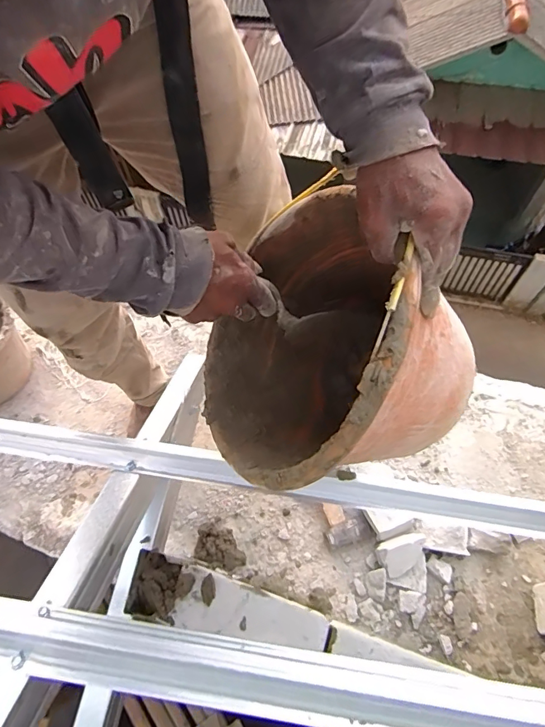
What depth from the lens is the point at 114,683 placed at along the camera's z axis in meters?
0.364

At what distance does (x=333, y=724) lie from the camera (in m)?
0.358

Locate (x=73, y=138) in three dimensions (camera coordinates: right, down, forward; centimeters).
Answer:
(-17.3, -19.6, 38.6)

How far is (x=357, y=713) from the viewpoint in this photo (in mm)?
361

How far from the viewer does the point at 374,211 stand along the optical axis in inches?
12.55

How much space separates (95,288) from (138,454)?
28.7 cm

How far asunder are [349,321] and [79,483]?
0.625 meters

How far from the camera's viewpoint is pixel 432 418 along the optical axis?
1.363 ft

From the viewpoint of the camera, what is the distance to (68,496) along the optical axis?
2.771ft

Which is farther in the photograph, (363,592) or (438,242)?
(363,592)

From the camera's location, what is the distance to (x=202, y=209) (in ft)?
1.696

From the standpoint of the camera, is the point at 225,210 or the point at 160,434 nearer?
the point at 225,210

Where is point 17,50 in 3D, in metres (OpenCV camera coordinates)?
(-0.102, -0.125, 0.178)

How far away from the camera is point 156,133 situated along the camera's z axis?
0.456 metres

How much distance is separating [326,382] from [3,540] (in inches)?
87.94

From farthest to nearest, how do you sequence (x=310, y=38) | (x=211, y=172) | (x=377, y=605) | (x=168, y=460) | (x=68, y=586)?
(x=377, y=605), (x=168, y=460), (x=211, y=172), (x=68, y=586), (x=310, y=38)

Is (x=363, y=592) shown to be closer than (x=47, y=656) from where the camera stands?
No

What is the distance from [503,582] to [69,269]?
2.795 ft

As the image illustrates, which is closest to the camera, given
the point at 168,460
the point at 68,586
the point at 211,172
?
the point at 68,586

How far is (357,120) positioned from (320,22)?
6.4cm

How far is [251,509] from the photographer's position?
2.773 ft

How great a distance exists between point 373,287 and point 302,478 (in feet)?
1.036

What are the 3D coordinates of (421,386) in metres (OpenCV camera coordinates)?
(0.127, 0.020, 0.377)
